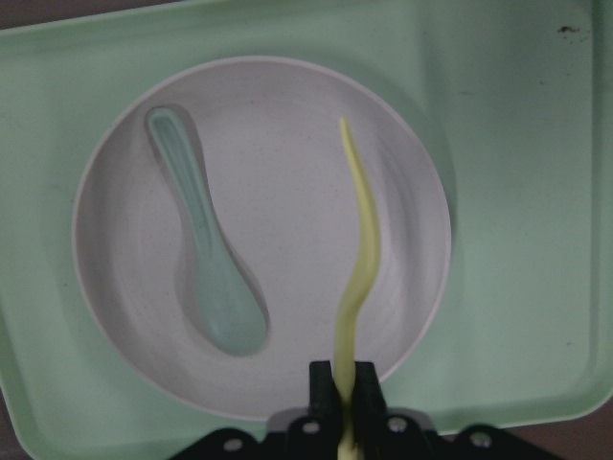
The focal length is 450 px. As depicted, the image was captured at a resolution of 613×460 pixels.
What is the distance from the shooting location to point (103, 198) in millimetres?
235

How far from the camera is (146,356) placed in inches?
10.14

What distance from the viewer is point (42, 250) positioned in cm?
25.4

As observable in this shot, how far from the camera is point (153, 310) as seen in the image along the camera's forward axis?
0.854ft

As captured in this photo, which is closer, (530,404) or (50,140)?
(50,140)

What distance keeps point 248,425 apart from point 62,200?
0.570ft

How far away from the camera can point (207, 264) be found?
0.810ft

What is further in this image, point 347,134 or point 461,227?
point 461,227

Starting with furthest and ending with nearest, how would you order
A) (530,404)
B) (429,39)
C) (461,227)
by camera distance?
(530,404)
(461,227)
(429,39)

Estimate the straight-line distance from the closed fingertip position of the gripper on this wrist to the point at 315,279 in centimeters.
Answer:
10.2

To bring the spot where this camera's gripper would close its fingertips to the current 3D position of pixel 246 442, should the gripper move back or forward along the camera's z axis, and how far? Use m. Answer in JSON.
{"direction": "back", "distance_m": 0.054}

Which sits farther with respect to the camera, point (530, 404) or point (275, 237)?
point (530, 404)

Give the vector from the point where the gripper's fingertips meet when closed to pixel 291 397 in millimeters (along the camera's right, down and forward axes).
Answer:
(-22, 44, 112)

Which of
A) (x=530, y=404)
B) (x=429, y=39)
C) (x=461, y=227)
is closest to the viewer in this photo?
(x=429, y=39)

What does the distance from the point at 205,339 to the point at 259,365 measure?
36 millimetres

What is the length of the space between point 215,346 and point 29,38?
0.635 feet

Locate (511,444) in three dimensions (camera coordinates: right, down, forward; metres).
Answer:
(0.048, 0.050, 0.103)

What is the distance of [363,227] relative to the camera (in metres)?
0.249

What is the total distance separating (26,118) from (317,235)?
0.556 ft

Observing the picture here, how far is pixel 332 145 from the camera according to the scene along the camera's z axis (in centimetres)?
24.1

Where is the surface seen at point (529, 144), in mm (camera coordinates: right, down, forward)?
(122, -48, 245)

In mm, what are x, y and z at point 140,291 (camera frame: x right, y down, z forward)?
(-97, 35, 257)

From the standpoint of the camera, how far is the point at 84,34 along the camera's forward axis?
0.749 feet

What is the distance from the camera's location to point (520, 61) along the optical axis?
0.773ft

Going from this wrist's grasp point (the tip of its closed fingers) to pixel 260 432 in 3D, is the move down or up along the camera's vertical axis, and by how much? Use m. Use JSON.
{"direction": "down", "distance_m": 0.070}

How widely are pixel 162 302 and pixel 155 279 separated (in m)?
0.014

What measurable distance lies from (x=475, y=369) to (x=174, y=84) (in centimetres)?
23.6
